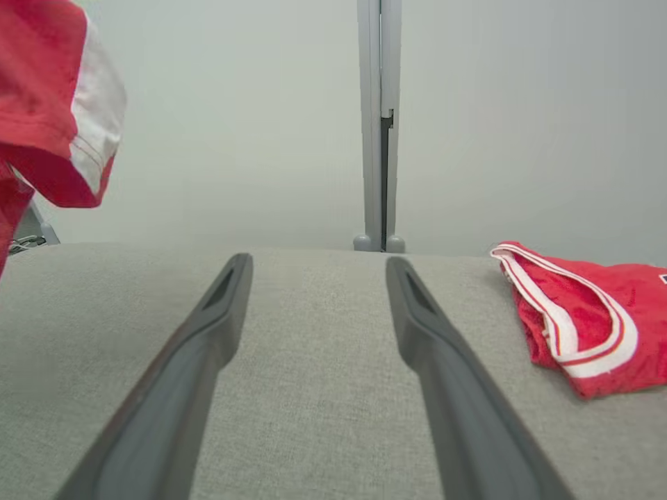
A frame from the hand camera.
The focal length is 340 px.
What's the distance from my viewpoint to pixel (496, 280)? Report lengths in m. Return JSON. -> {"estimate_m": 0.386}
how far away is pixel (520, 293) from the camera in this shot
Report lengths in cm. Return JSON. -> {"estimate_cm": 32.6}
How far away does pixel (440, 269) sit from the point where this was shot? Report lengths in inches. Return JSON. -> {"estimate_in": 16.3}
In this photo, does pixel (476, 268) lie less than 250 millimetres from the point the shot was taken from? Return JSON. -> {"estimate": false}
